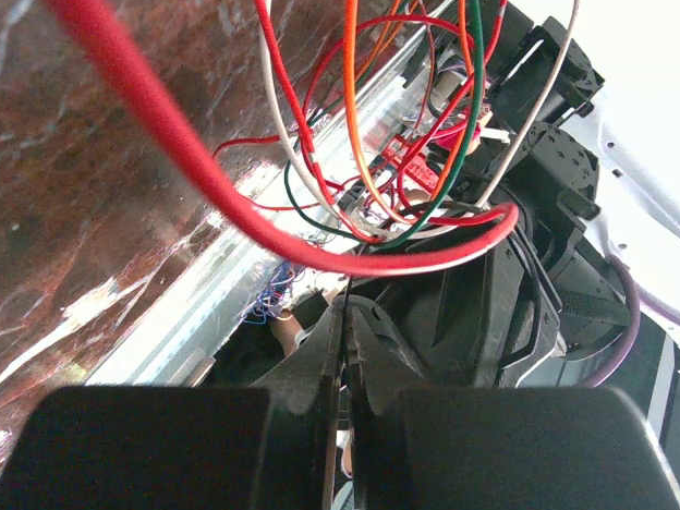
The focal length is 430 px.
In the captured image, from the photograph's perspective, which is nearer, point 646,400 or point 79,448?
point 79,448

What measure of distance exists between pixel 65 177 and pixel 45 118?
0.016 m

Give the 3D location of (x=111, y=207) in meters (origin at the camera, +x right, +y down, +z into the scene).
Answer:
(-0.053, -0.011, 0.098)

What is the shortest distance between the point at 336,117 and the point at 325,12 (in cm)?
13.1

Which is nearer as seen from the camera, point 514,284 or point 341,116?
point 514,284

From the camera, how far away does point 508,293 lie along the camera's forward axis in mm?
155

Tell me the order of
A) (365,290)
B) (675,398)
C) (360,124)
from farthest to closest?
(675,398)
(360,124)
(365,290)

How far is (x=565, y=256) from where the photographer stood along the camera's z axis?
264mm

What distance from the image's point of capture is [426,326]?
0.170 meters

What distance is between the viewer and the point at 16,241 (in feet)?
0.252

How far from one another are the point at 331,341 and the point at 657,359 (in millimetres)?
3013

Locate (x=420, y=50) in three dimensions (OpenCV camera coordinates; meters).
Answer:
(0.067, -0.170, 0.353)

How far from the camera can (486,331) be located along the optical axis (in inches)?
5.44

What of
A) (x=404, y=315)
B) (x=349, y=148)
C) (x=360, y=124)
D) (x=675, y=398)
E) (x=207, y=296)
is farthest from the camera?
(x=675, y=398)

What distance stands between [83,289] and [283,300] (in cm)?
65.6

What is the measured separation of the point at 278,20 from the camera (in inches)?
4.19

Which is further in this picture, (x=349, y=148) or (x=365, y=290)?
(x=349, y=148)

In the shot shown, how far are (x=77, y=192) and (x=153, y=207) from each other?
36 mm

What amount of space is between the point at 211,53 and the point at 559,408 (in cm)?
9.2

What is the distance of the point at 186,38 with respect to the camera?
0.080 meters

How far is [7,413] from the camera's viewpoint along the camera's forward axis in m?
0.127

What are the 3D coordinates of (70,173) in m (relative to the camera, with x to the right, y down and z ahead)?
(-0.049, -0.015, 0.077)

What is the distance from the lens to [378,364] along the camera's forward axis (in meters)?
0.090
